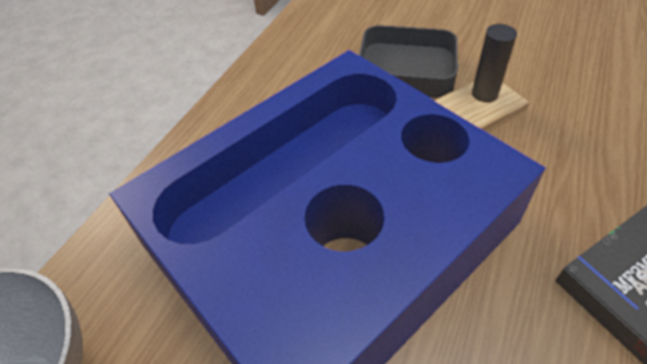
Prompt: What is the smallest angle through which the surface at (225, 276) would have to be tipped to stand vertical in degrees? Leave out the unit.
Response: 90

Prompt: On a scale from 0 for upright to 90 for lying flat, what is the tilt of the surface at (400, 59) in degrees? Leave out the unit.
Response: 90

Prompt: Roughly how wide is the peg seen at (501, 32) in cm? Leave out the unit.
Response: 2.2

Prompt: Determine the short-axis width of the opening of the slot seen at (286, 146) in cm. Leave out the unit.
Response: 5.0

